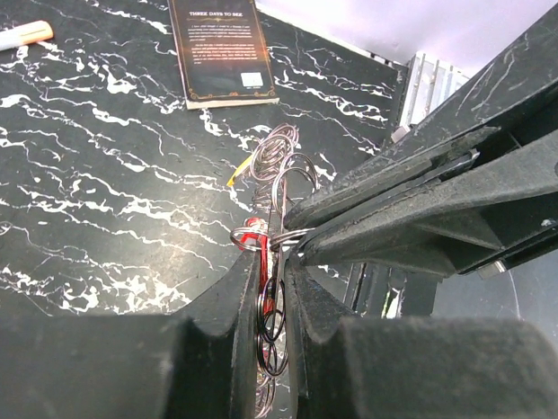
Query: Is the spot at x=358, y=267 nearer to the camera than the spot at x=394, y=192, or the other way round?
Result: the spot at x=394, y=192
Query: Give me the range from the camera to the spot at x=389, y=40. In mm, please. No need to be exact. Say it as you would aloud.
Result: six hundred thirty-seven millimetres
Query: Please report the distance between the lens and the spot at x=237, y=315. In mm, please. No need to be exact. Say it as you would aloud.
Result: seventy-eight millimetres
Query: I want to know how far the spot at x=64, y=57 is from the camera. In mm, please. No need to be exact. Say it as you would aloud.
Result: five hundred three millimetres
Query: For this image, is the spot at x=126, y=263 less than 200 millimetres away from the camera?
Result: no
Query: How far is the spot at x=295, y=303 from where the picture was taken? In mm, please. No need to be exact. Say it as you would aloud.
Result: ninety millimetres
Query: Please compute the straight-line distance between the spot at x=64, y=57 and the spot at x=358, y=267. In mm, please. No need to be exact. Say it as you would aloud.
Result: five hundred twenty-seven millimetres
